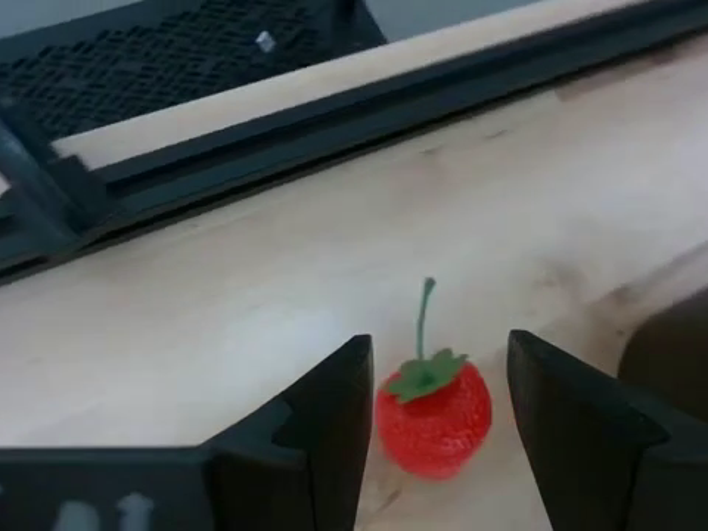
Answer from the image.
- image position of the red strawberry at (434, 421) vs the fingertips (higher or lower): lower
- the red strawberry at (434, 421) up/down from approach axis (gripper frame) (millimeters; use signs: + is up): -32
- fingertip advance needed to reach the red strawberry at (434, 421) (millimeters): 17
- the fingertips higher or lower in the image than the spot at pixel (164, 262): lower
